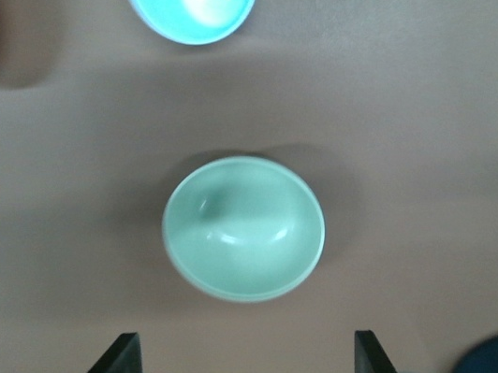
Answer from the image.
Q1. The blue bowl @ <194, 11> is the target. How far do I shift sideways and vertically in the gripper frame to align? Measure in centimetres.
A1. 5.0 to the left, 19.6 up

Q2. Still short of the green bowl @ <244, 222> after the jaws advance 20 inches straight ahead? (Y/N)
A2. N

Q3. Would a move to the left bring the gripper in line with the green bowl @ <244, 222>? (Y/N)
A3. Y

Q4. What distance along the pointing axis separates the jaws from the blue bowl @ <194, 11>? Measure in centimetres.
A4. 14.3

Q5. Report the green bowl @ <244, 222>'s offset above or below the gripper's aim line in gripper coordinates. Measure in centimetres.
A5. 2.2 up

